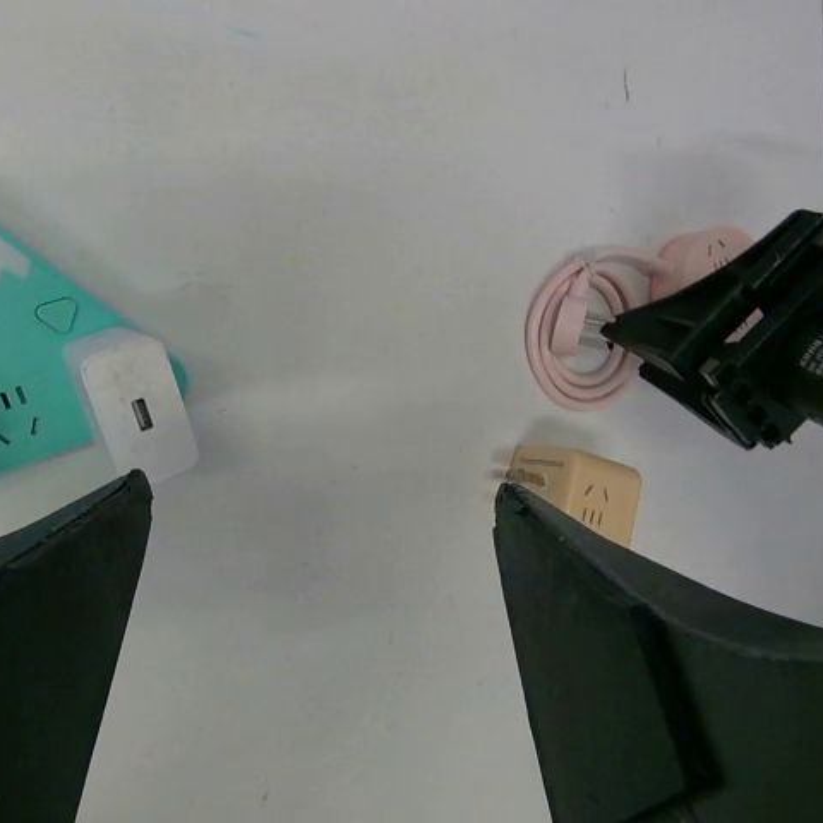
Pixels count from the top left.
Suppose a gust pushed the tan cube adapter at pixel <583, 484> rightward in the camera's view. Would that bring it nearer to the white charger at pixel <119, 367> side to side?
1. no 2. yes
1
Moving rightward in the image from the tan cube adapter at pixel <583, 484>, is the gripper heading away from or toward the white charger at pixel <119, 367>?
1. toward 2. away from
2
